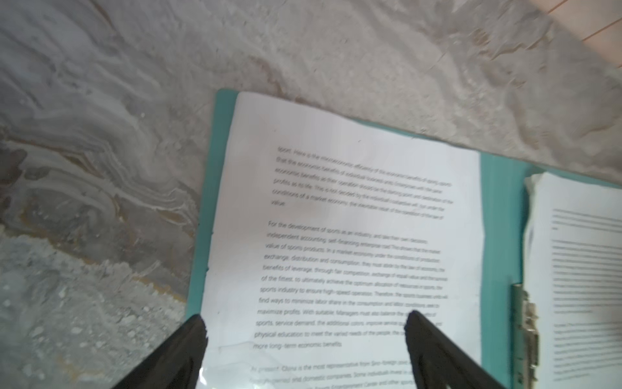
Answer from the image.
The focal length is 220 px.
From the viewpoint of this photo, point [308, 354] is 5.6 inches away.
Point [518, 138] appears at a camera distance of 8.2 inches.
The camera sees point [196, 25] at a depth of 5.4 inches.
